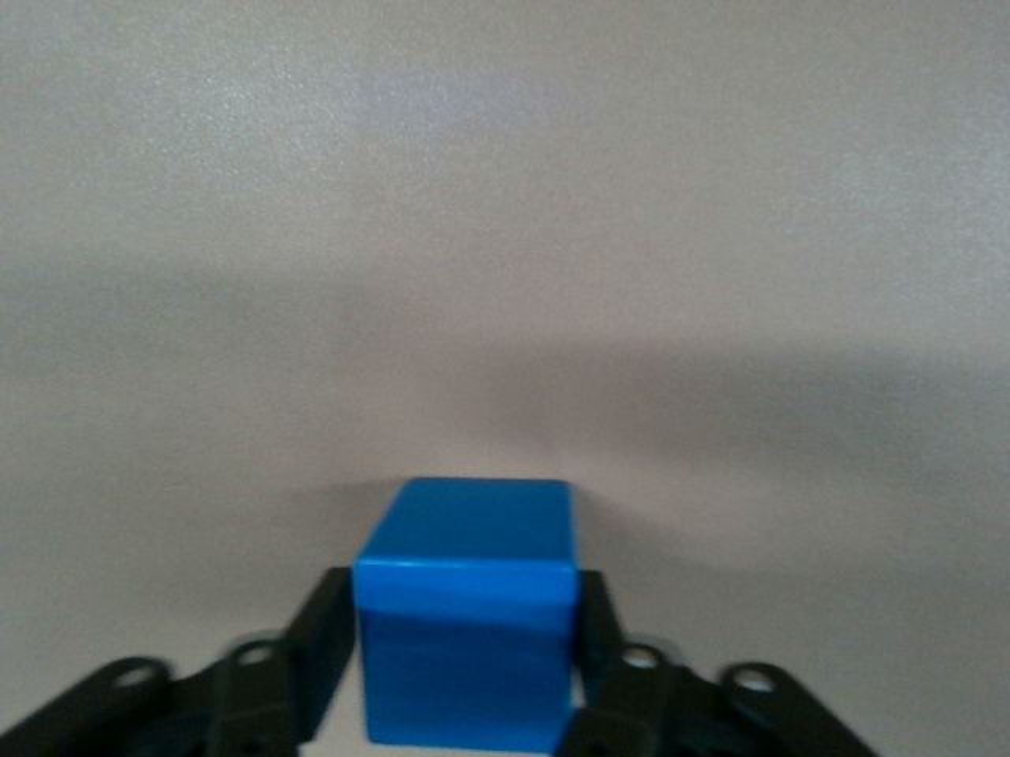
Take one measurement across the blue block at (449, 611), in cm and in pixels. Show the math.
Physical span ≈ 4.8 cm
Edges: (355, 606), (575, 619)
Apparent span = √((575 − 355)² + (619 − 606)²) = 220 px
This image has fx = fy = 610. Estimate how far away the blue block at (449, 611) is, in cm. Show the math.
Depth = focal length × physical span ÷ apparent span = 610 × 4.8 ÷ 220 = 13.3 cm
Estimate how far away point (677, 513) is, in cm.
17.6
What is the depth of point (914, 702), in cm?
18.4
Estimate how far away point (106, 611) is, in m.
0.196
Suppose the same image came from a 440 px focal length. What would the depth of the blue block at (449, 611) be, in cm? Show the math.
Depth = focal length × physical span ÷ apparent span = 440 × 4.8 ÷ 220 = 9.6 cm
